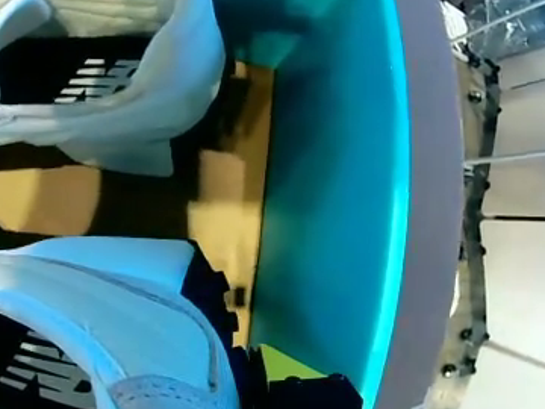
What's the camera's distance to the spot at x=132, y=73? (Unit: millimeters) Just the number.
161
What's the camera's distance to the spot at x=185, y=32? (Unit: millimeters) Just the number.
98
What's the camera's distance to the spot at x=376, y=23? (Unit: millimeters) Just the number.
116
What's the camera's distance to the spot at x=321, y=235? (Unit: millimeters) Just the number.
149
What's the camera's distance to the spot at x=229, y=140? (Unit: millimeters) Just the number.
225
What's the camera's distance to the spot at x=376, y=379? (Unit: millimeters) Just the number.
103
